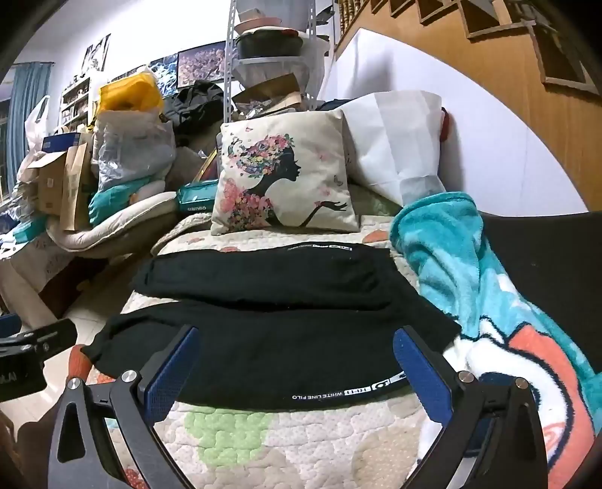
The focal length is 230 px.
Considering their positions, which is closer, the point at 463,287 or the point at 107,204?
the point at 463,287

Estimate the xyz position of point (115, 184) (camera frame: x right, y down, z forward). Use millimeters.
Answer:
(-612, -252, 570)

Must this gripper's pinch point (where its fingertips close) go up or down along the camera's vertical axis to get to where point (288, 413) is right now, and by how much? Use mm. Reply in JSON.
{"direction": "down", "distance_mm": 127}

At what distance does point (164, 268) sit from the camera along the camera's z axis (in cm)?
43.0

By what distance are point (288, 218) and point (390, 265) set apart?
0.861 ft

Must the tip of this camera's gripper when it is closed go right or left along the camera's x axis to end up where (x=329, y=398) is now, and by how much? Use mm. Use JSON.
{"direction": "right", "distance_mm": 34}

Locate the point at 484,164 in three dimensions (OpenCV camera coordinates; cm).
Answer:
(51.0, -25.7, 43.6)

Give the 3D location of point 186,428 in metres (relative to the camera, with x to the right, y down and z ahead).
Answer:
(-0.118, 0.181, 0.176)

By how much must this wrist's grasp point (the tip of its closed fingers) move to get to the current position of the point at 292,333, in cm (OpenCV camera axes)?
(-0.8, 6.2, 16.6)

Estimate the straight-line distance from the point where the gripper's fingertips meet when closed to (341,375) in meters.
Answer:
0.157

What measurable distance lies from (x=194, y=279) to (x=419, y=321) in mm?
377

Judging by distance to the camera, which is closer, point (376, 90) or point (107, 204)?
point (107, 204)

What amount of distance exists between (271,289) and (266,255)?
0.105 m

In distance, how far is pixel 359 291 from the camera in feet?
1.154

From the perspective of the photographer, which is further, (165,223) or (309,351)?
(165,223)

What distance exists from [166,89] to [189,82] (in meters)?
0.290

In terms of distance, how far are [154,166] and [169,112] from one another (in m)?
0.478

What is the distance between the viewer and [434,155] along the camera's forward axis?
1.602 feet

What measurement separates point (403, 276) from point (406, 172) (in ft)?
1.002

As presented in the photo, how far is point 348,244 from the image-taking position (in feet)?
1.489

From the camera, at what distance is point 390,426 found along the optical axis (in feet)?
0.593

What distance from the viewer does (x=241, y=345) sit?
0.279 meters

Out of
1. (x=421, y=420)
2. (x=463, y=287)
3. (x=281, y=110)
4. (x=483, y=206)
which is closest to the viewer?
(x=421, y=420)

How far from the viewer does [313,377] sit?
24.0cm

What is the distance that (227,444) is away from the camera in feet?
0.549

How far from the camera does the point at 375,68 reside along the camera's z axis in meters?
0.933

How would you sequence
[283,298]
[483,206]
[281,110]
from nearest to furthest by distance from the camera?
1. [283,298]
2. [483,206]
3. [281,110]
